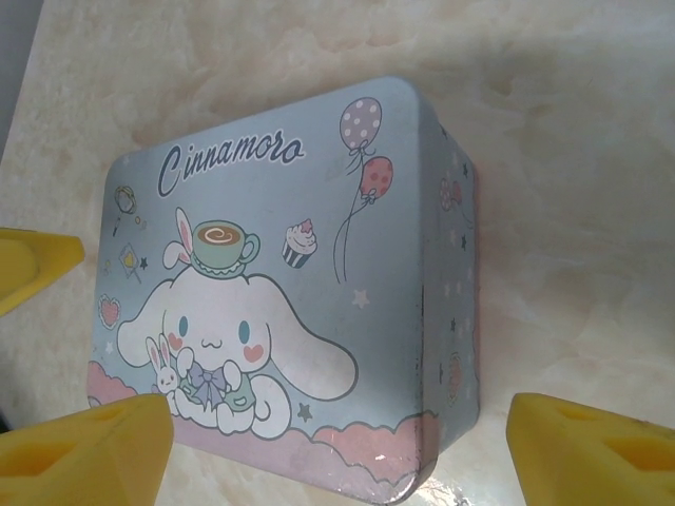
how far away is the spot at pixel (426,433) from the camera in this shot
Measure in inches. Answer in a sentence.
The spot at pixel (426,433) lies at roughly 4.5 in from the camera.
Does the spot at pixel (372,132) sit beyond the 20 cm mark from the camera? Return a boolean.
False
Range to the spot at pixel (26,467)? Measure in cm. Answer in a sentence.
The camera is separated from the spot at pixel (26,467) by 7.1 cm.
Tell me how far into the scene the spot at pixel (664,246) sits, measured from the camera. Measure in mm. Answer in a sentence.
In this image, the depth of the spot at pixel (664,246) is roughly 146 mm.
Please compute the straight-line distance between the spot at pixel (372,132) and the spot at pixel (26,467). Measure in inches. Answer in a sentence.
The distance from the spot at pixel (372,132) to the spot at pixel (26,467) is 4.6 in.
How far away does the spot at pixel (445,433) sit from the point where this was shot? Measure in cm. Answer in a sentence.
In camera coordinates, the spot at pixel (445,433) has a depth of 13.1 cm.
